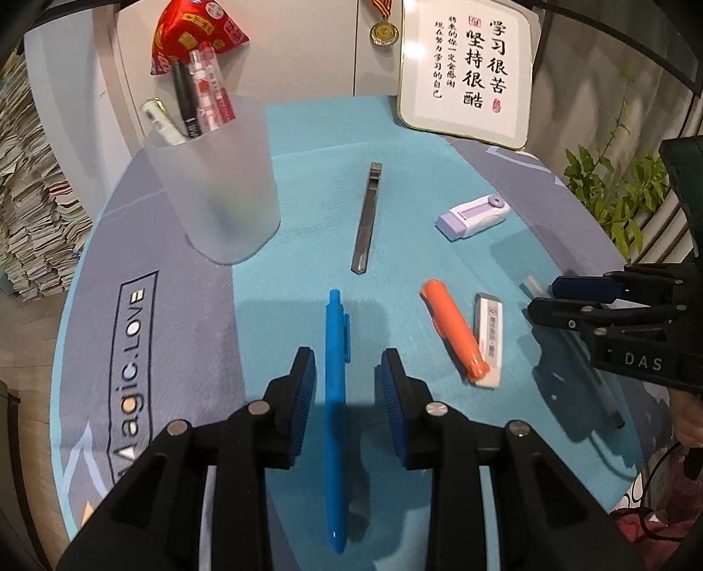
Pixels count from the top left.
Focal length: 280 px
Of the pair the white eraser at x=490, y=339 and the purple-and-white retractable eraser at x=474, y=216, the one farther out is the purple-and-white retractable eraser.
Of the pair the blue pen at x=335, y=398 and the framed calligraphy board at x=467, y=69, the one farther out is the framed calligraphy board.
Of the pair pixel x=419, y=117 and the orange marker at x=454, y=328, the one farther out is pixel x=419, y=117.
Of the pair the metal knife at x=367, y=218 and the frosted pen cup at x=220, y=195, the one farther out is the metal knife.
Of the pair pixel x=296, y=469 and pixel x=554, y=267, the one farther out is pixel x=554, y=267.
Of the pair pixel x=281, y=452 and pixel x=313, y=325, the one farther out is pixel x=313, y=325.
